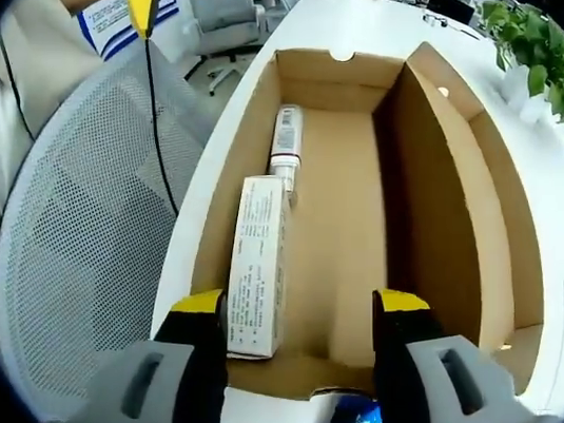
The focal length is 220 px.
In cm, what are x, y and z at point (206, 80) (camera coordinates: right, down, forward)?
(-70.3, -114.4, 165.1)

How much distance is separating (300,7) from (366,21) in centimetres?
28.8

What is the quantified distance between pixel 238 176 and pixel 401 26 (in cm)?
78.4

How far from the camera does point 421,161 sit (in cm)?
16.3

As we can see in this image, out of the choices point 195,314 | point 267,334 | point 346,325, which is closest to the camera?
point 195,314

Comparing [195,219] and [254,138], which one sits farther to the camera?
[195,219]

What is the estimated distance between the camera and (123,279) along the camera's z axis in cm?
19.4

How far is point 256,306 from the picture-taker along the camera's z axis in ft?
0.384

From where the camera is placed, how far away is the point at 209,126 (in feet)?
0.985

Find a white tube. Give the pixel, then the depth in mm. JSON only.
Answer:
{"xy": [286, 141], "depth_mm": 210}

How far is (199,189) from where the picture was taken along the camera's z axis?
23.4 cm

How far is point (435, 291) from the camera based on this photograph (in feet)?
0.394

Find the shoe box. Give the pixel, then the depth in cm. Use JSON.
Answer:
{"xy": [435, 210], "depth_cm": 13.7}

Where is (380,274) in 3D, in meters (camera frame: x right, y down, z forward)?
(0.083, 0.056, 0.173)

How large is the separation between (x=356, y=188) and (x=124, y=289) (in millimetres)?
275

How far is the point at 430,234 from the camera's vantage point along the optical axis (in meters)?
0.140

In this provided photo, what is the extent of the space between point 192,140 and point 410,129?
0.269m

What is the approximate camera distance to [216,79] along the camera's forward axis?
154.3cm

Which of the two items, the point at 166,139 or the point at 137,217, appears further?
the point at 166,139

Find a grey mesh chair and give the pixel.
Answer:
(88, 252)

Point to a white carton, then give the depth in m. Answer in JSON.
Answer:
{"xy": [256, 263], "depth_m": 0.128}
